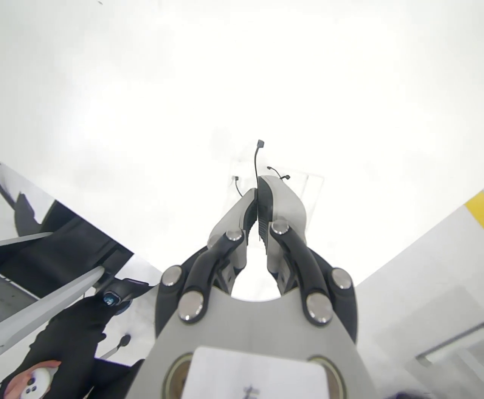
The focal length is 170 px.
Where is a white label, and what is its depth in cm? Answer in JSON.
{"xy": [217, 373], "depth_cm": 4.3}
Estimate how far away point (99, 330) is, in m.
0.61
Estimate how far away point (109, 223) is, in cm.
23.2
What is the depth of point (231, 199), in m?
0.21
